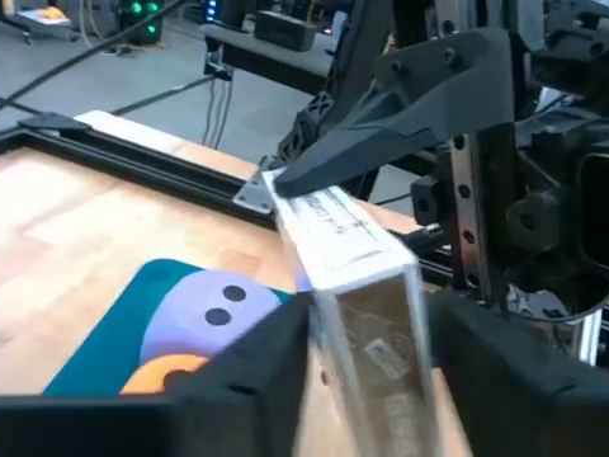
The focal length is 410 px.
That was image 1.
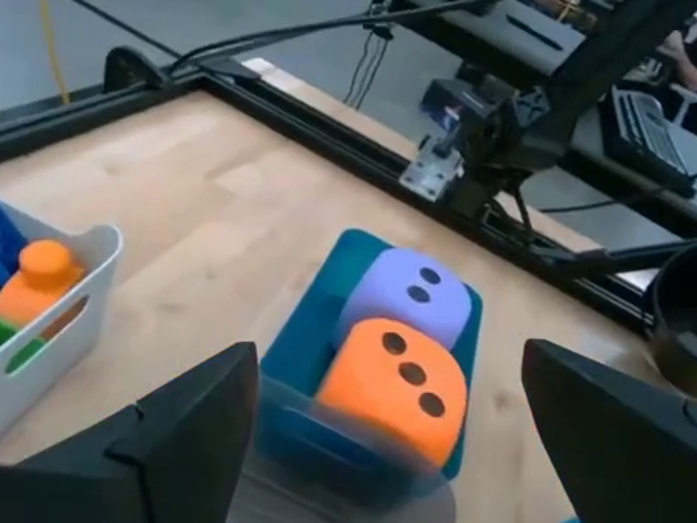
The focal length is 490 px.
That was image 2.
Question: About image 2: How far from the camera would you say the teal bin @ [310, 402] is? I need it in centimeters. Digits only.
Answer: 25.1

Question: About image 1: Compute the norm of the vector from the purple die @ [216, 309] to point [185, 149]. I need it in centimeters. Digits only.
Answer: 43.4

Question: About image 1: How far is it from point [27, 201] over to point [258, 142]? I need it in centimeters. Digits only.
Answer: 256.4

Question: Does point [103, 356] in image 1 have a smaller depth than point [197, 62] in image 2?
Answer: Yes.

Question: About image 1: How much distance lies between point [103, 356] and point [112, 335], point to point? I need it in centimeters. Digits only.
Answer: 1.5

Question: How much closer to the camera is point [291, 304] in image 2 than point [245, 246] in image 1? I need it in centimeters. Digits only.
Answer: 8.4

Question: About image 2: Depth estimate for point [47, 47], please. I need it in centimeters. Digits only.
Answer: 223.9

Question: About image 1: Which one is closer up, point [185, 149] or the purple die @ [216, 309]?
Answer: purple die @ [216, 309]

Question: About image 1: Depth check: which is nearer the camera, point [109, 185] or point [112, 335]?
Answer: point [112, 335]

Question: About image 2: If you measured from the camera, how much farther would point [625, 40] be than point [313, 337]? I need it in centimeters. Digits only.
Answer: 11.9

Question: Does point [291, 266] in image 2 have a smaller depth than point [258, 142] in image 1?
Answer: Yes.

